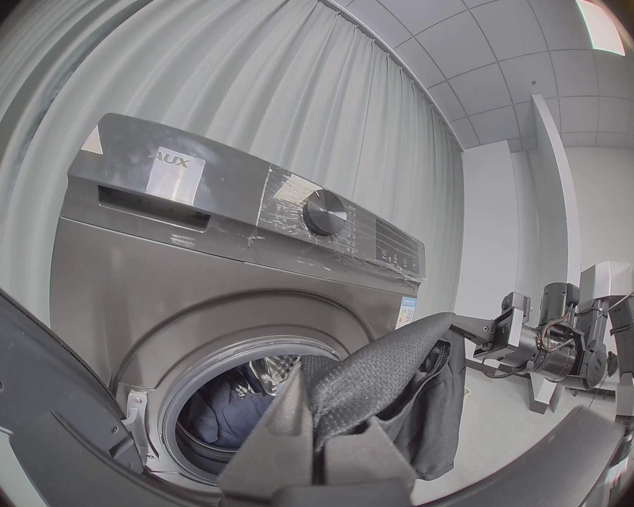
<question>How far away does pixel x=256, y=370 sit from the point where this was shot (cm)?</question>
<answer>About 49cm.</answer>
<question>Distance of pixel x=383, y=111 from the lens (cm)?</question>
<answer>The camera is 121cm from pixel x=383, y=111.</answer>
<question>Which one is closer to the lens, pixel x=155, y=373 or pixel x=448, y=281, in this image?</question>
<answer>Pixel x=155, y=373 is the nearer one.</answer>
<question>Do you think pixel x=476, y=211 or pixel x=399, y=127 is closer to the camera?</question>
<answer>The nearer one is pixel x=399, y=127.</answer>
